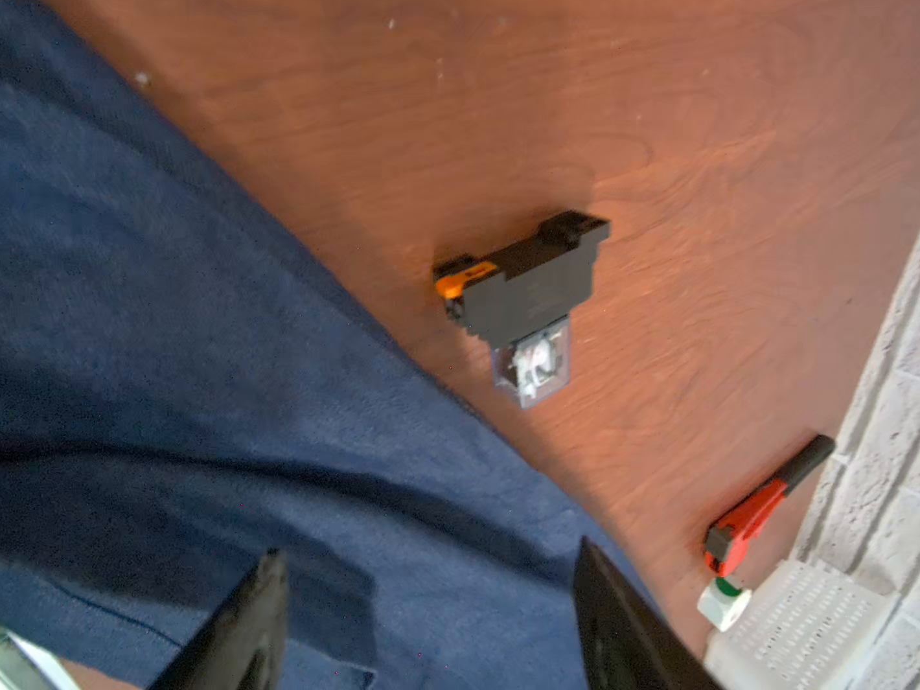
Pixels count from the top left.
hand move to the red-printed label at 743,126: No red-printed label in view.
fingers to the denim at 92,350 forward along the gripper's pointing direction: 34mm.
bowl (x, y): No bowl in view.
